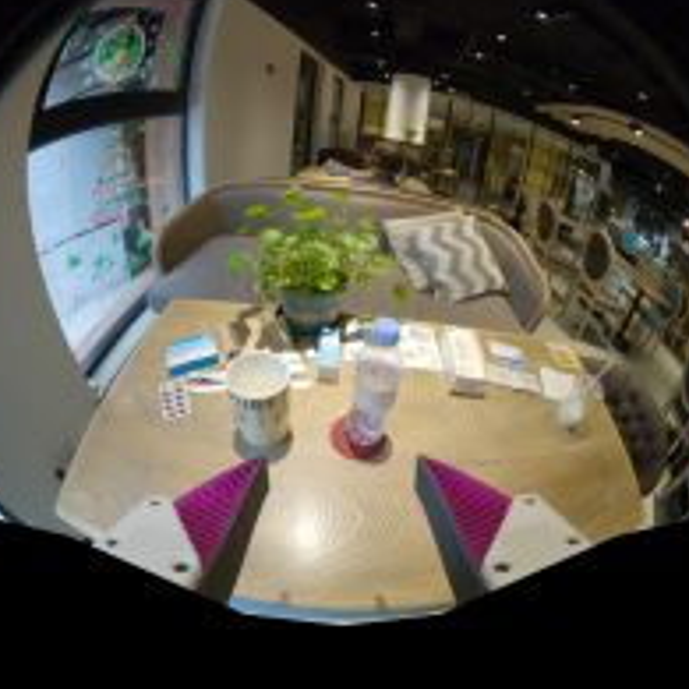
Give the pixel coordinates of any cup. (259, 401)
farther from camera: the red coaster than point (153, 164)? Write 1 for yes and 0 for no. 0
